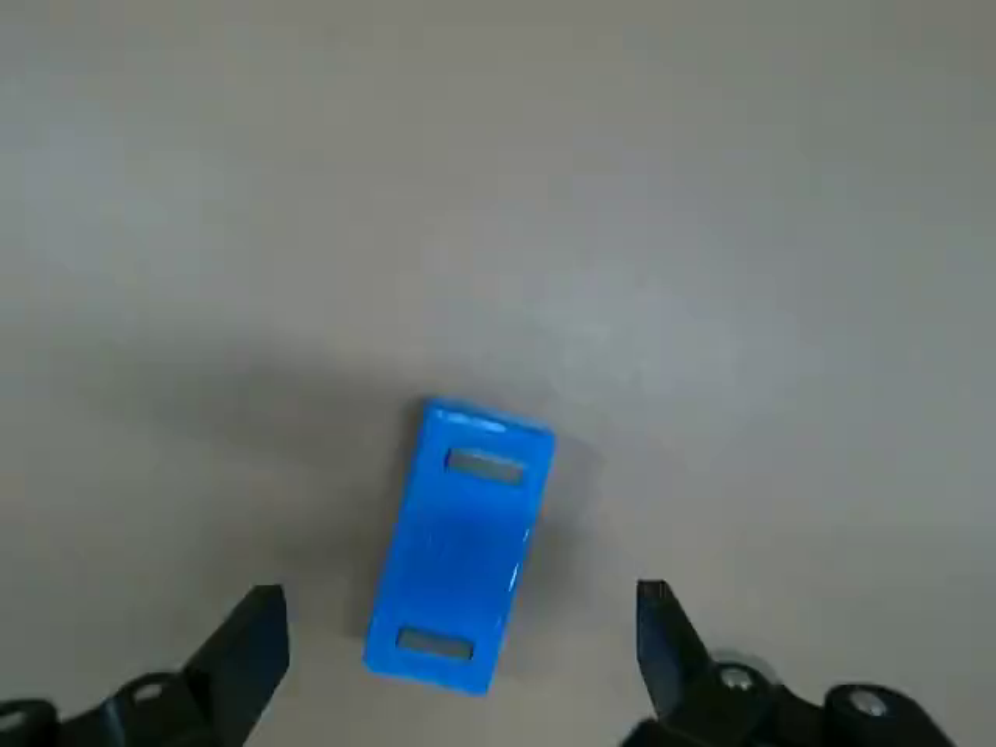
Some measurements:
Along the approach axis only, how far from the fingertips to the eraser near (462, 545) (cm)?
Around 7.2 cm to go.
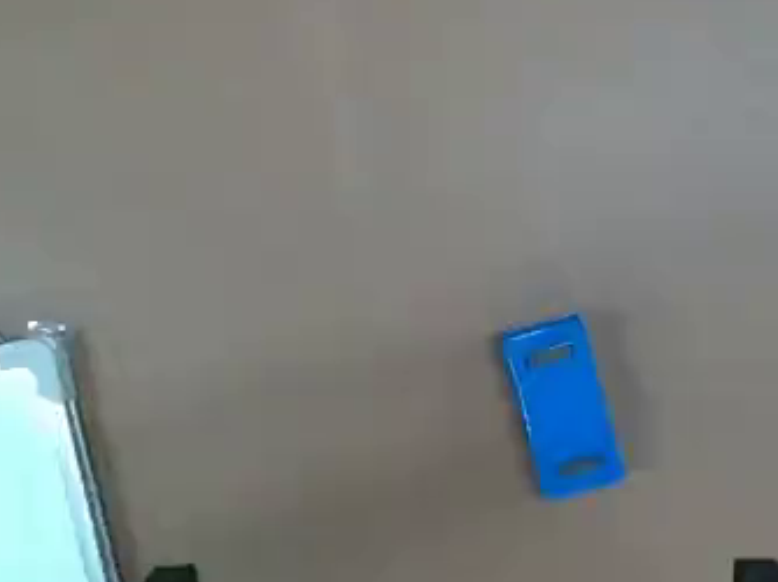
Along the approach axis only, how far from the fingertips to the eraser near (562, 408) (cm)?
Around 39.4 cm to go.
